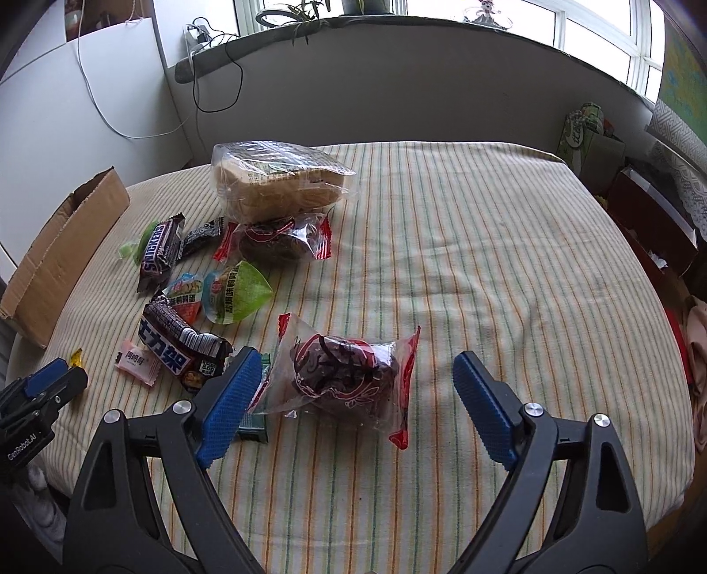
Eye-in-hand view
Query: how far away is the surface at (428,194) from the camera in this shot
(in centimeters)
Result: 22.3 centimetres
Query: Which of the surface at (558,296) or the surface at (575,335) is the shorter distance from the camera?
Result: the surface at (575,335)
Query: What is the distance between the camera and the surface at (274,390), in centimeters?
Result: 10.8 centimetres
